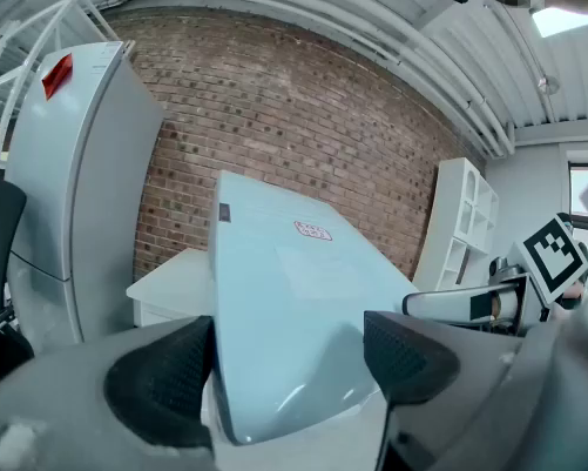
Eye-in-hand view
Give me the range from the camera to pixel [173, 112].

0.789 m.

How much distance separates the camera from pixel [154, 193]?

0.850 m.

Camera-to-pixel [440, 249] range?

1.217 m.

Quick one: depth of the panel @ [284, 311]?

0.094 m.

